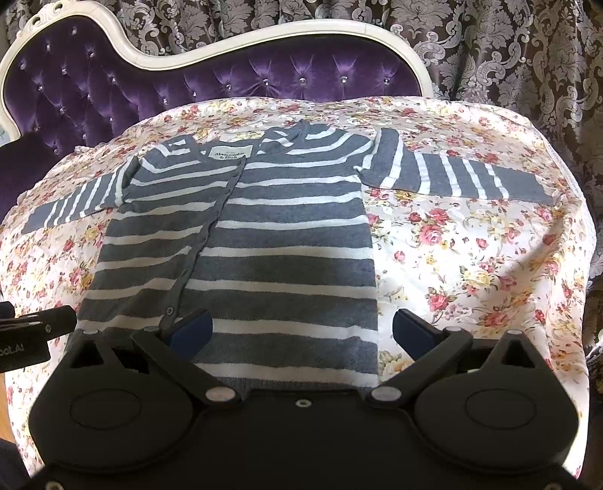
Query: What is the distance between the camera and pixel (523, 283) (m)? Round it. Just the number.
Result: 0.23
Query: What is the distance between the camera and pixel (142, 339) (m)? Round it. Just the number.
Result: 0.08
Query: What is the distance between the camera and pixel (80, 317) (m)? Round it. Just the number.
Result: 0.23
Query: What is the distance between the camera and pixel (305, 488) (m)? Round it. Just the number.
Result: 0.03
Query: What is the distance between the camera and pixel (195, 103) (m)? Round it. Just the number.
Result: 0.61
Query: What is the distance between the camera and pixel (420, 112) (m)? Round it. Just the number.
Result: 0.54
